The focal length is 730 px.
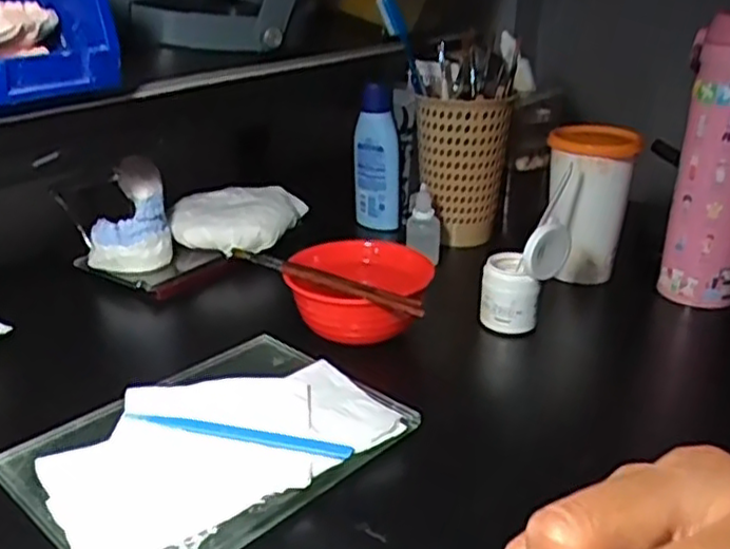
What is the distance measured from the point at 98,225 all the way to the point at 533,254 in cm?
36.3

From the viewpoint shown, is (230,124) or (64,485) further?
(230,124)

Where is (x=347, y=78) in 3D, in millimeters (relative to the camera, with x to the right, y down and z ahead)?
(-17, -196, 728)

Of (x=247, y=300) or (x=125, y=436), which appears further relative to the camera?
(x=247, y=300)

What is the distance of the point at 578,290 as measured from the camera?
0.63m

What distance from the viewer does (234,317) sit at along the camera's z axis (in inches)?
25.70

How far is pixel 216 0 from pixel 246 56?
147mm

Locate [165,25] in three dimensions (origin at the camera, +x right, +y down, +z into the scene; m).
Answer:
(-0.169, -0.210, 0.613)

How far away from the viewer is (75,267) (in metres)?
0.64

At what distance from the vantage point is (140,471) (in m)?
0.39

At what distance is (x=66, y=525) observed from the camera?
1.153ft

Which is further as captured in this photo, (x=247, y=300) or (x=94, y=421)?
(x=247, y=300)

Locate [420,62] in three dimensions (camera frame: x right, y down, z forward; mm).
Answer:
(56, -212, 730)

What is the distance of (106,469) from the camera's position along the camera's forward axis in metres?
0.39

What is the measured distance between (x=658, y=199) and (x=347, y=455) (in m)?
0.52

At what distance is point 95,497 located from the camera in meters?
0.37

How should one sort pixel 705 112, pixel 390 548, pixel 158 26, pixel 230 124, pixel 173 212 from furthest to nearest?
pixel 230 124, pixel 173 212, pixel 158 26, pixel 705 112, pixel 390 548

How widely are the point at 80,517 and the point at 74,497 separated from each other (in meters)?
0.02

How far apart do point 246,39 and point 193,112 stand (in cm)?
21.4

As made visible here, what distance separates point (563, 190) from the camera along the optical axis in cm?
56.7

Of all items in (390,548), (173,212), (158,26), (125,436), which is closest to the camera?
(390,548)

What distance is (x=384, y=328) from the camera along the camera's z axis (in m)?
0.51

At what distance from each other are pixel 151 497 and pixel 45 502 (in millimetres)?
52
